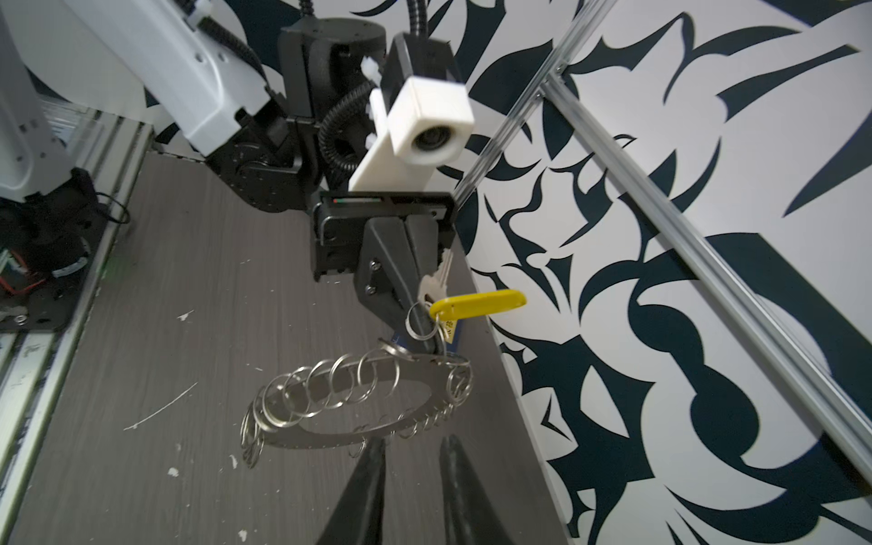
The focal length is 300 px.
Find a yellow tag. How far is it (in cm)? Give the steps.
Location: (470, 305)
Endpoints: (429, 312), (525, 298)
Apparent size = sqrt((525 - 429)^2 + (312 - 298)^2) = 97 px
True size ≈ 5.5 cm
Distance = focal length * true size / apparent size = 300 * 5.5 / 97 = 17.0 cm
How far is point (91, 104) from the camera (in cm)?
54.8
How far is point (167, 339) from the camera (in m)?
0.421
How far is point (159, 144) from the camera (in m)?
0.618
